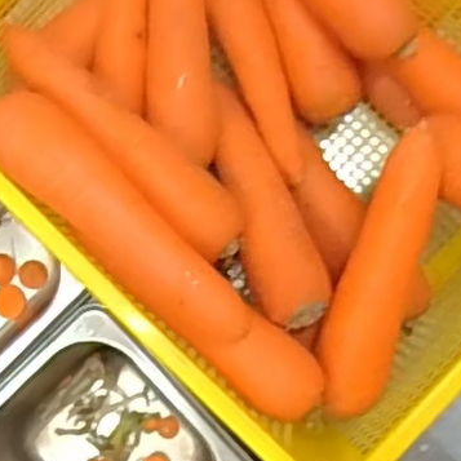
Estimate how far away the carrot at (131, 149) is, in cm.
47.1
